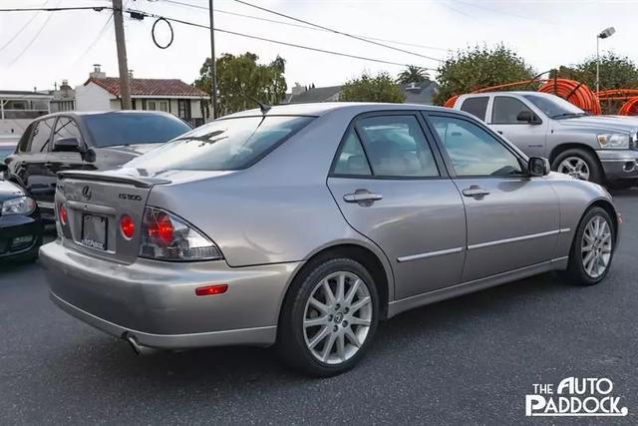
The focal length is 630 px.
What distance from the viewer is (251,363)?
369 cm

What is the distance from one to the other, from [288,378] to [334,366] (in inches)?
10.2

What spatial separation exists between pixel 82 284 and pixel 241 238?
0.93m

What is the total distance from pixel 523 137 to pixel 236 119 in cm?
761

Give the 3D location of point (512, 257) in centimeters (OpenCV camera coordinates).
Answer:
(135, 31, 441)

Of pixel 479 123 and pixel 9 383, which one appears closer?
pixel 9 383

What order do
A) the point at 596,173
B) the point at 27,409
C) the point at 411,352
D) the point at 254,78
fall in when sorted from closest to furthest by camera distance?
the point at 27,409
the point at 411,352
the point at 596,173
the point at 254,78

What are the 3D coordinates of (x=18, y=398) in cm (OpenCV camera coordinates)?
(-156, 96, 329)

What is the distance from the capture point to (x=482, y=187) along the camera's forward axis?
4.23 meters

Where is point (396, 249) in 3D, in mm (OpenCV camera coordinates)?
(447, 213, 3666)

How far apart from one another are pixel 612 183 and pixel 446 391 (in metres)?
8.75

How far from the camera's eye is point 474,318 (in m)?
4.41

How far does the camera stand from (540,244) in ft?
15.1

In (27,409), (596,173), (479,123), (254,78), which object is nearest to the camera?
(27,409)

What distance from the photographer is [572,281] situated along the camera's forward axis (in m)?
5.09

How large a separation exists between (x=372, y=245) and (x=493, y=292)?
192cm

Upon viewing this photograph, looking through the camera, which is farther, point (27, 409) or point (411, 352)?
point (411, 352)

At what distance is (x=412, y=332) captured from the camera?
13.6 feet

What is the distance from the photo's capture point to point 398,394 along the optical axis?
10.6 feet

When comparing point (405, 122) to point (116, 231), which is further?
point (405, 122)

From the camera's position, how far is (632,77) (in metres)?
26.0

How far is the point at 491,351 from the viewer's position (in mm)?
3775

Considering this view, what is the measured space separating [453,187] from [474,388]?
1317 millimetres
